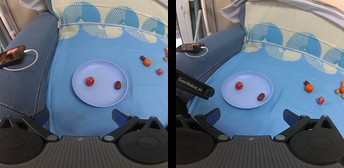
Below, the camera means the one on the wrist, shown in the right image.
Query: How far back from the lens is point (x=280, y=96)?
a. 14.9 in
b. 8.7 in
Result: a
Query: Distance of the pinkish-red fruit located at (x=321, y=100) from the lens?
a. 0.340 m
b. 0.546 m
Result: a
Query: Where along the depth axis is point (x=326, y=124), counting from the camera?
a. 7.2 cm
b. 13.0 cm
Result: a
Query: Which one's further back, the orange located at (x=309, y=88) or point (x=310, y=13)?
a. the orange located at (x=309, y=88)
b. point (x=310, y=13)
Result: b
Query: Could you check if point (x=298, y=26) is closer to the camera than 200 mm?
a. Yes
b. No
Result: b
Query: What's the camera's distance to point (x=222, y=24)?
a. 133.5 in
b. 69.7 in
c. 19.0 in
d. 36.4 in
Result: d
